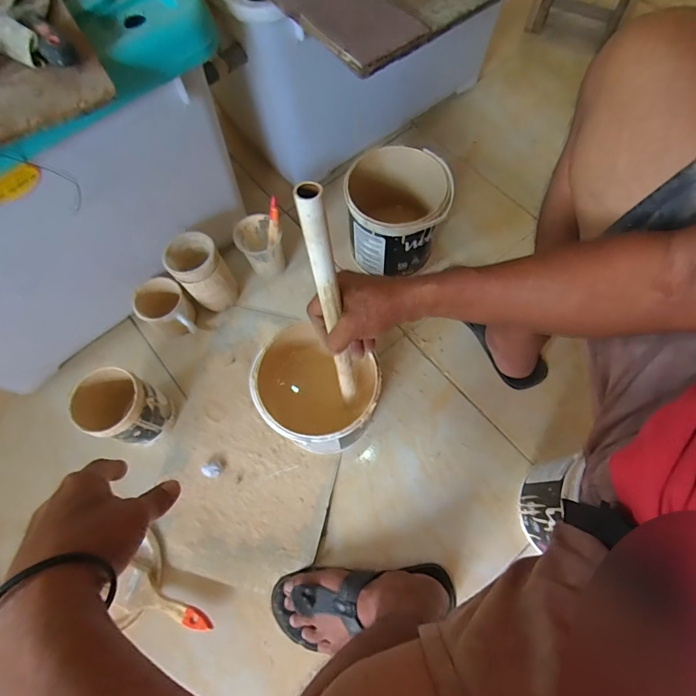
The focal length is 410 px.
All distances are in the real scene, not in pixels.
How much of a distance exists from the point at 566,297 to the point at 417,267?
0.461m

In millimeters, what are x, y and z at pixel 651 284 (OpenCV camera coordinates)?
(257, -54, 344)

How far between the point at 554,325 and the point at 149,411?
0.598 metres

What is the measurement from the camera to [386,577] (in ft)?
1.903

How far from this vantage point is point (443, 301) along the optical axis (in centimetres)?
41.4

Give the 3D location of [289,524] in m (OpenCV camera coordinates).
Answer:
(-0.097, 0.292, 0.669)

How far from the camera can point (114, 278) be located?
79.6 centimetres

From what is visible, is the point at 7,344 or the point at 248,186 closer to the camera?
the point at 7,344

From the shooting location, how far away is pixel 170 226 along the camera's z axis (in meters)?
0.772

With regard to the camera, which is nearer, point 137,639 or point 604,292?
point 604,292

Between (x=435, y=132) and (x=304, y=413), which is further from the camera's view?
(x=435, y=132)

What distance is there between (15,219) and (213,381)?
16.24 inches

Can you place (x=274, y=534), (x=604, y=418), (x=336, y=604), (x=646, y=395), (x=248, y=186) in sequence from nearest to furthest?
(x=646, y=395), (x=604, y=418), (x=336, y=604), (x=274, y=534), (x=248, y=186)

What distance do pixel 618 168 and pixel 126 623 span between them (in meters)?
0.878

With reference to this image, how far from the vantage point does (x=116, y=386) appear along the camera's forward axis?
0.672 metres

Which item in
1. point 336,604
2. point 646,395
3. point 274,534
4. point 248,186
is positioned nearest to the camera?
point 646,395

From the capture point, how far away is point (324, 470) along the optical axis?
70.4 cm

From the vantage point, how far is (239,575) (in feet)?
2.096

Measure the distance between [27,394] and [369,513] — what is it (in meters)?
0.676

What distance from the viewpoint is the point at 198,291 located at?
2.437 feet

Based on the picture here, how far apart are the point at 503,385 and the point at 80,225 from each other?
812mm

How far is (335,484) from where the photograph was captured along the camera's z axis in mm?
700

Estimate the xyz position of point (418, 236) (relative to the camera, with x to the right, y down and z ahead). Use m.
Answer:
(0.123, -0.194, 0.709)
